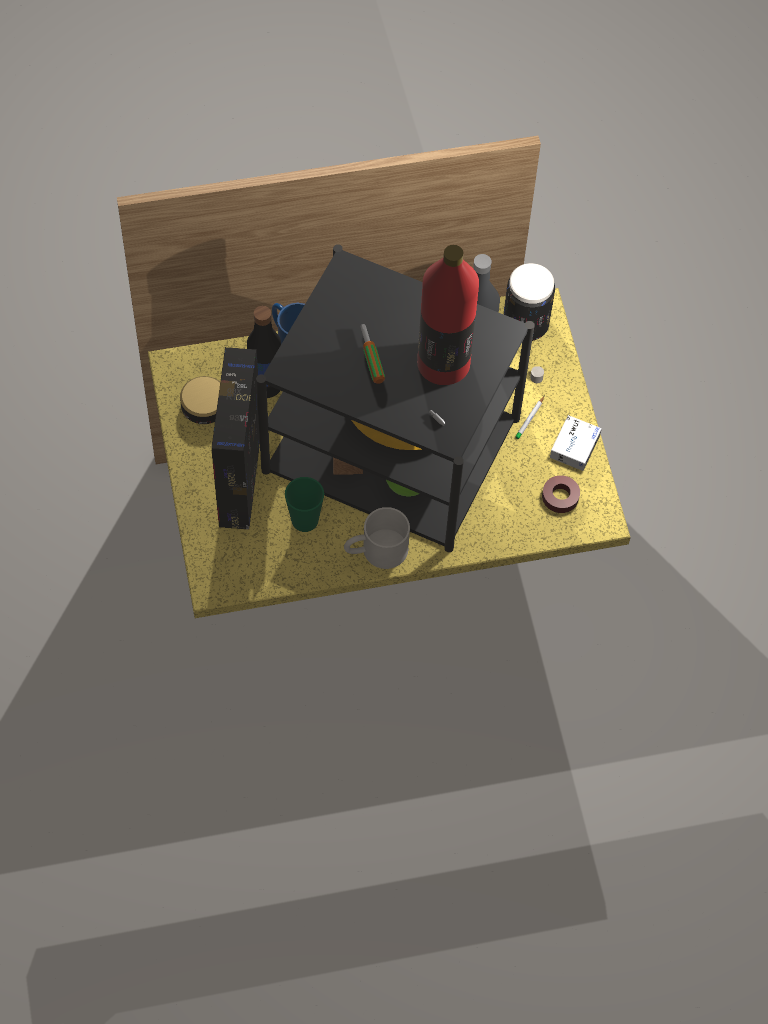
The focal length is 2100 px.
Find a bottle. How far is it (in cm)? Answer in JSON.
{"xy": [447, 318], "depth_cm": 328.7}
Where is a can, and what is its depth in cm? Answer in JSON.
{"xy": [200, 399], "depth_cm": 375.3}
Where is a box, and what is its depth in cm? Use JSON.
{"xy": [575, 443], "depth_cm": 373.6}
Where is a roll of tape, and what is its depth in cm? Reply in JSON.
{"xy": [559, 503], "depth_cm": 368.7}
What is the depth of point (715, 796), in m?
4.324
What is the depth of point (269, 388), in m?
3.770
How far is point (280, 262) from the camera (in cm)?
408.7
